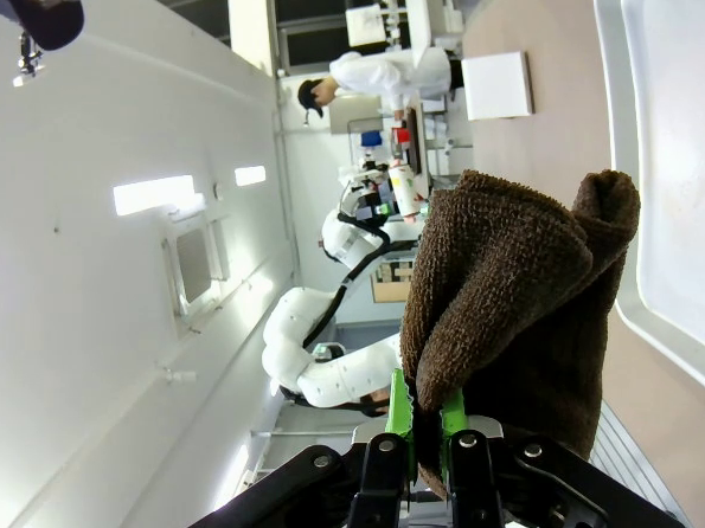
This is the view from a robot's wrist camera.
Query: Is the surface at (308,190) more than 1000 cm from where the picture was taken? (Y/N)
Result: N
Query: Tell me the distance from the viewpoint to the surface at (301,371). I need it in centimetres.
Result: 113.5 cm
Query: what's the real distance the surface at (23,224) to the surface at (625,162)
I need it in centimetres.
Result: 205.1 cm
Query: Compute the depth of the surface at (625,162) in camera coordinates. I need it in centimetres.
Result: 35.4 cm
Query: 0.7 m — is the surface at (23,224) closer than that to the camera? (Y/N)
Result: N
